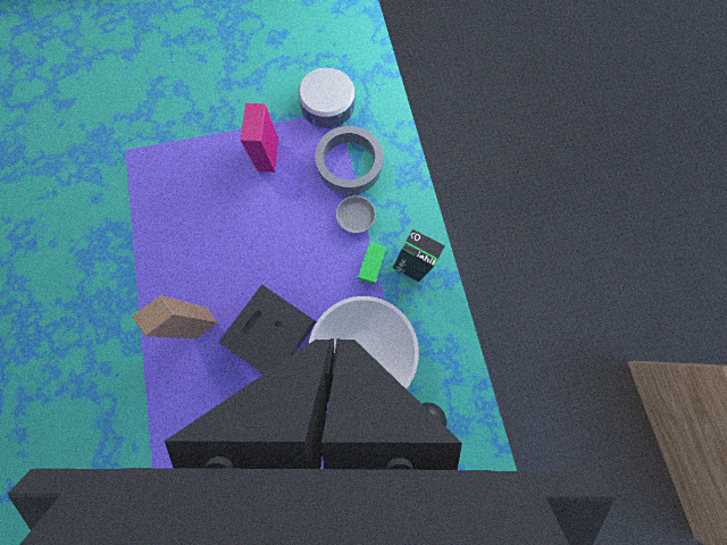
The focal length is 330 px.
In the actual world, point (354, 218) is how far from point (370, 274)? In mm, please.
91
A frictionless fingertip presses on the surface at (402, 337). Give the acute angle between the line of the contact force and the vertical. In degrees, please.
51
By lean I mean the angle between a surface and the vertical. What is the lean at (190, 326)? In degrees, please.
0
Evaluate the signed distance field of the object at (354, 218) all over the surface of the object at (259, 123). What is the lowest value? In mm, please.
112
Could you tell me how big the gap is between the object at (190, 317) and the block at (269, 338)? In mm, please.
27
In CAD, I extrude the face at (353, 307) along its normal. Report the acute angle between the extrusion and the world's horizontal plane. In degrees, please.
36
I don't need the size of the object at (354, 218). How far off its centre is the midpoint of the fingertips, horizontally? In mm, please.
188
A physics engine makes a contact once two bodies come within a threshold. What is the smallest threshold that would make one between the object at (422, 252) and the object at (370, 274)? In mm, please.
16
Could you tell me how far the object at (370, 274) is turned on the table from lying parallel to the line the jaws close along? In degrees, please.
73
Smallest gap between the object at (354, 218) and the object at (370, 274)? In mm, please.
19
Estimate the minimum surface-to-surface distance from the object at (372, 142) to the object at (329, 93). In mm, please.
16
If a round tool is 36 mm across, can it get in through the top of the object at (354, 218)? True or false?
True.
